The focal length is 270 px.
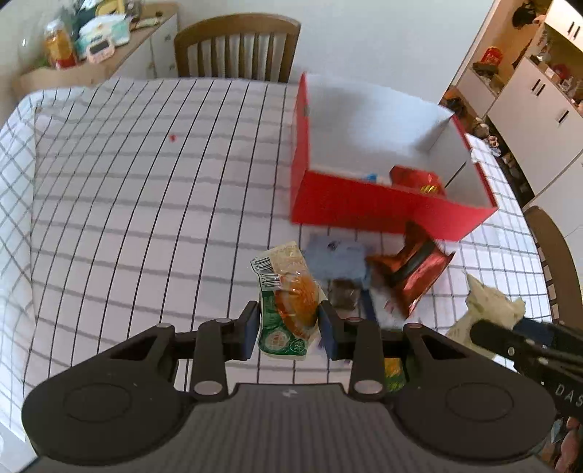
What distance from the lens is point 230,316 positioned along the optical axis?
0.289 m

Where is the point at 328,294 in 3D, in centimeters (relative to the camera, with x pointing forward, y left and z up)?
(31.9, -4.7, -6.1)

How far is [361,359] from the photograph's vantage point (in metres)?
0.073

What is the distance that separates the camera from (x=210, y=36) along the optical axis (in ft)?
2.177

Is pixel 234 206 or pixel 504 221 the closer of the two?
pixel 234 206

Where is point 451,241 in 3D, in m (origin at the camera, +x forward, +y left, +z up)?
(0.383, -0.261, 0.002)

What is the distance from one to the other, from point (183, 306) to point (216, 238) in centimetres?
9.2

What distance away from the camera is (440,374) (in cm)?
5.9

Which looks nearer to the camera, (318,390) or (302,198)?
(318,390)

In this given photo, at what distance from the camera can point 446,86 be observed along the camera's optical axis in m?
1.038

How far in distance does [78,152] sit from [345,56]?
3.579 ft

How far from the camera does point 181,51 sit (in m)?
0.636

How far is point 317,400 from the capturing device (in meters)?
0.056

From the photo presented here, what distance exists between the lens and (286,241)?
0.342m

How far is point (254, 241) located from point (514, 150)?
8.217 ft

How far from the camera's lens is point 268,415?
51 mm

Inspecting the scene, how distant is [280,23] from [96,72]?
629 mm

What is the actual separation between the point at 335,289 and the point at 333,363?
85mm

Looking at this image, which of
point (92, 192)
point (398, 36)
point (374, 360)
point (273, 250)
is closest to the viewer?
point (374, 360)

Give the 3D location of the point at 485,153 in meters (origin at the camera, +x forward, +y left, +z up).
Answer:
(0.534, -0.502, 0.226)

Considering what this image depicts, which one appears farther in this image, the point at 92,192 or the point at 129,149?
the point at 129,149

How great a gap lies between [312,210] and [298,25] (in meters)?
0.830

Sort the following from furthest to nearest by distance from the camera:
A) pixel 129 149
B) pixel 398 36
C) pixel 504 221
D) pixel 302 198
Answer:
pixel 398 36
pixel 504 221
pixel 129 149
pixel 302 198
